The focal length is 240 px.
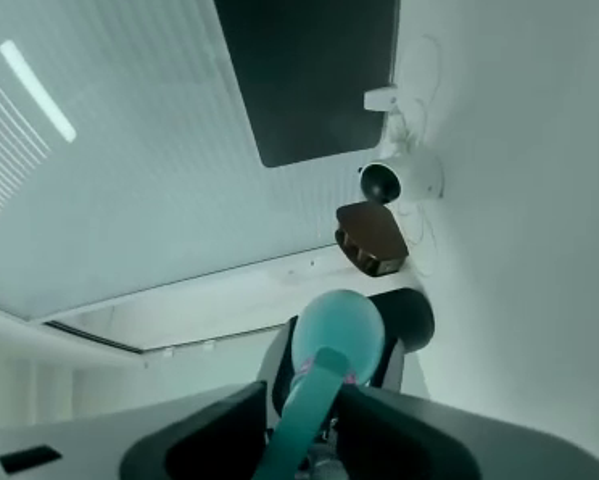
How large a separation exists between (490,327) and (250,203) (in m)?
0.537

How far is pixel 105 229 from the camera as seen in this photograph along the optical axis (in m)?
0.537

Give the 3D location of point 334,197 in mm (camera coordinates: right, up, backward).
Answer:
(89, 111, -623)

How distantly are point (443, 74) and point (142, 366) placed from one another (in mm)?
2244

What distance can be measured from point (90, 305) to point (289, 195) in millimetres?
967

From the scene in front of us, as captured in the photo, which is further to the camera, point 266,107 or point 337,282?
point 337,282

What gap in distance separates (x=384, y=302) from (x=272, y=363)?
32.5 centimetres

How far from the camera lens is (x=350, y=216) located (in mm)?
537

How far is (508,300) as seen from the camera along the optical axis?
230mm

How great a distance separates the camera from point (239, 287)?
6.439 feet

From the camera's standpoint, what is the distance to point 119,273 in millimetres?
701

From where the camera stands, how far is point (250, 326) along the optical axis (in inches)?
70.92

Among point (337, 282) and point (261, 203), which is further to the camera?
point (337, 282)

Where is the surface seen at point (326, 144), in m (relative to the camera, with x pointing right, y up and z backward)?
(0.049, 0.179, -0.441)

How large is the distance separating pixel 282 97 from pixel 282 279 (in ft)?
5.767

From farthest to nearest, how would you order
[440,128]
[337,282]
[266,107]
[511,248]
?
[337,282] → [266,107] → [440,128] → [511,248]

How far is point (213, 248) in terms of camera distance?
707 mm

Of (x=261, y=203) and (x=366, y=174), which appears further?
(x=261, y=203)

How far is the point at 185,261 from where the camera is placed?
28.83 inches

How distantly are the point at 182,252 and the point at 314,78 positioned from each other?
1.914ft

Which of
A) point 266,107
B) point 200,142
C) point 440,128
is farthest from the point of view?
point 200,142

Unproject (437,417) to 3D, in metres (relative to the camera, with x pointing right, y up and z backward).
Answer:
(0.043, -0.054, -0.057)

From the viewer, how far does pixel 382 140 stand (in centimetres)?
45.6
